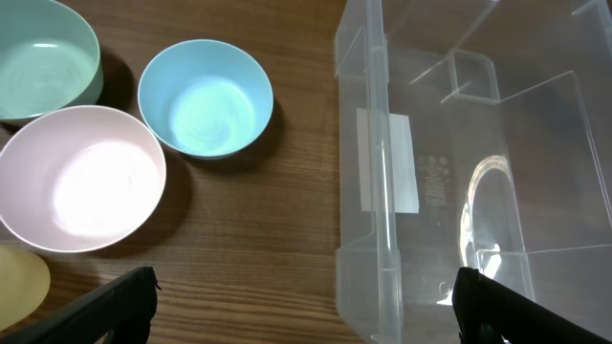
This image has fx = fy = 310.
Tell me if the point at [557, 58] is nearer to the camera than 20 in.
Yes.
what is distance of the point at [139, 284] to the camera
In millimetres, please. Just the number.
86
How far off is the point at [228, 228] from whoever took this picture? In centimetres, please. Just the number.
30.1
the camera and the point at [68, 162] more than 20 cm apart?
Yes.
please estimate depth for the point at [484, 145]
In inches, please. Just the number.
15.9
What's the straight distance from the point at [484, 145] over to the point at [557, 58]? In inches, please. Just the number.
4.8
